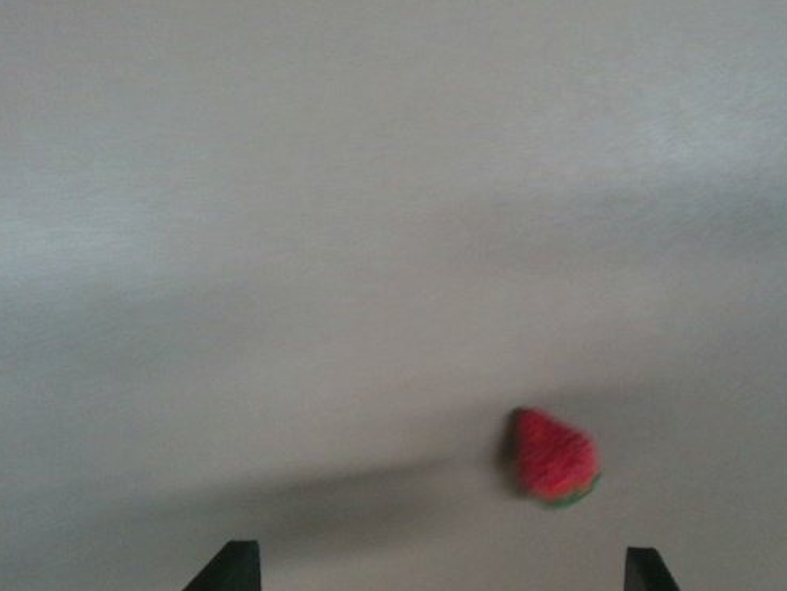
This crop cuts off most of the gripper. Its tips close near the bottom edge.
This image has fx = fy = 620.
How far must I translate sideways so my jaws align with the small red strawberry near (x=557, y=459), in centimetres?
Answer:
right by 3.9 cm
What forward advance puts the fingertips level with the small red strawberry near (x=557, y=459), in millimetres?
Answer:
71 mm
